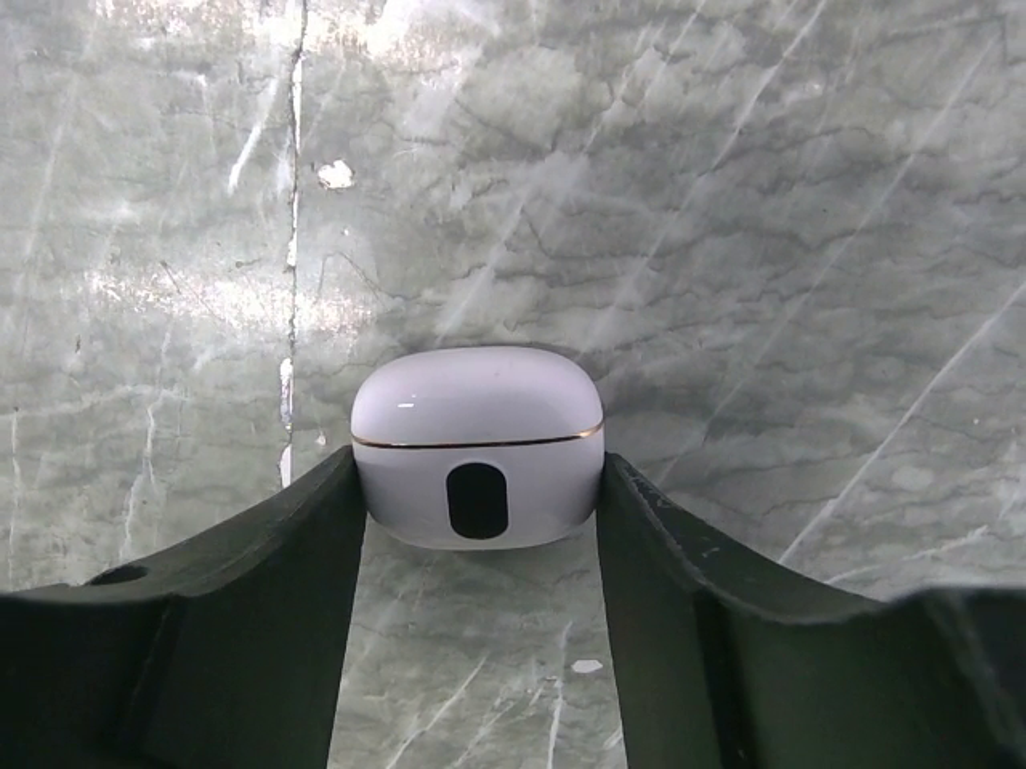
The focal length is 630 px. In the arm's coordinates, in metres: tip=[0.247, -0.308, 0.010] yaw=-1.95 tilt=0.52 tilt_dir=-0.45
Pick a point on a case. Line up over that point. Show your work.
Case: at (475, 399)
Where the gripper would land: (486, 463)
Offset right in the image ≈ -0.002 m
Offset up in the image ≈ 0.023 m
Image right, in the arm's axes = (cos(yaw), sin(yaw)) = (cos(-1.95), sin(-1.95)) = (-0.370, -0.929)
Image up, in the arm's axes = (-sin(yaw), cos(yaw)) = (0.929, -0.370)
Move = offset right × image right + offset up × image up = -0.002 × (-0.370, -0.929) + 0.023 × (0.929, -0.370) = (0.022, -0.007) m
Target = tip + move = (0.247, -0.308) + (0.022, -0.007) = (0.269, -0.315) m
Distance to move = √(0.022² + (-0.007)²) = 0.023 m
Already lined up (within 0.02 m)? 0.023 ≥ 0.02, so no
